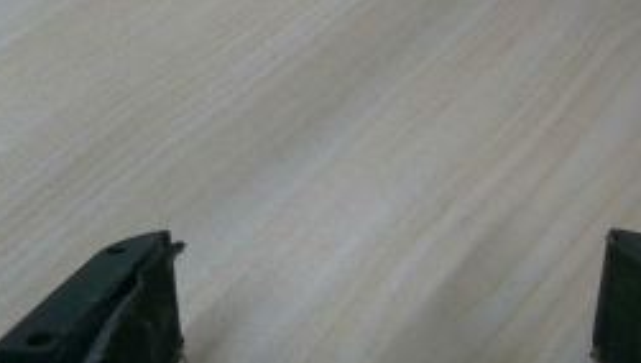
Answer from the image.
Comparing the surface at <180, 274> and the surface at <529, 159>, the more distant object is the surface at <529, 159>.
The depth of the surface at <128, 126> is 0.138 m.
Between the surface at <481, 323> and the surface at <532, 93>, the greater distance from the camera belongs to the surface at <532, 93>.
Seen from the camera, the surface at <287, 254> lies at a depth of 0.123 m.
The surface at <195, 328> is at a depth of 0.114 m.
